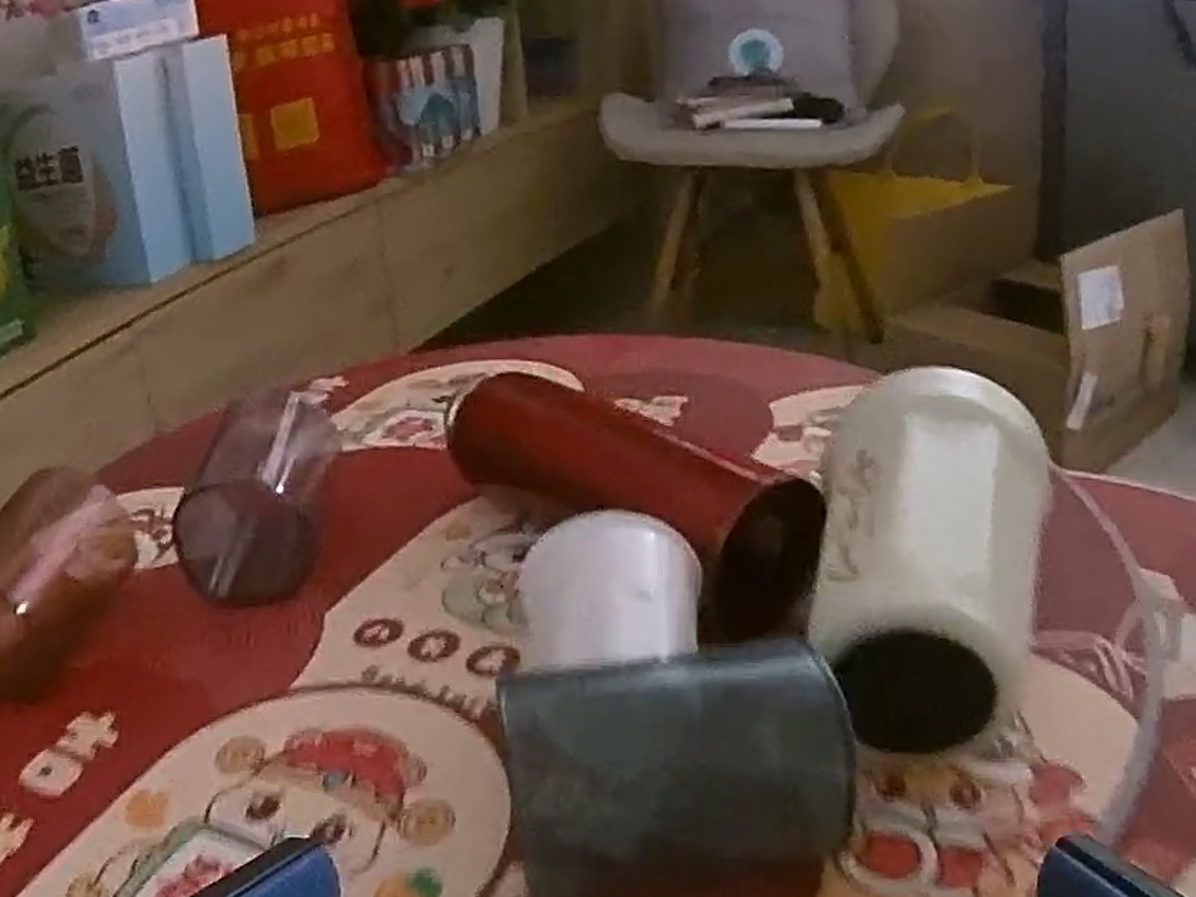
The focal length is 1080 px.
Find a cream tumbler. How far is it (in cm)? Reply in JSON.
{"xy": [927, 551], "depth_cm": 32.4}
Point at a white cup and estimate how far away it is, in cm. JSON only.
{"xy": [611, 587], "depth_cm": 34.1}
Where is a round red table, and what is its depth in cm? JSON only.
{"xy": [65, 810], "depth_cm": 33.6}
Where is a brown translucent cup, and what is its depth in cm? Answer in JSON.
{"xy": [29, 580], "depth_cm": 38.0}
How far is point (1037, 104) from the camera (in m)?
1.725
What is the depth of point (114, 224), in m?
0.934
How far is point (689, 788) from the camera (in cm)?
28.3
